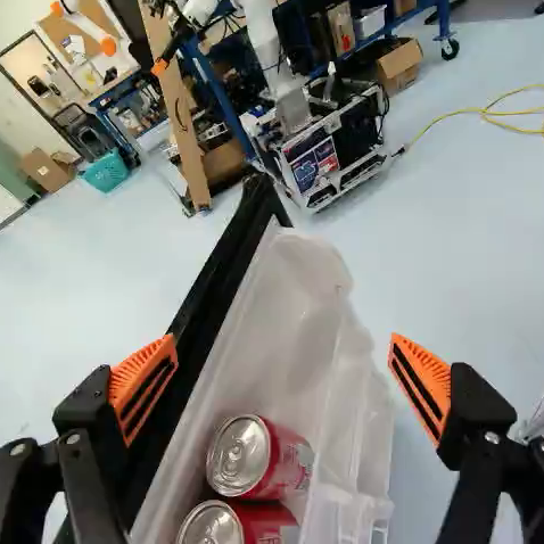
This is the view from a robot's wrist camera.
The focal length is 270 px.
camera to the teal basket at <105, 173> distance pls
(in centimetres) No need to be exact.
About 351 centimetres.

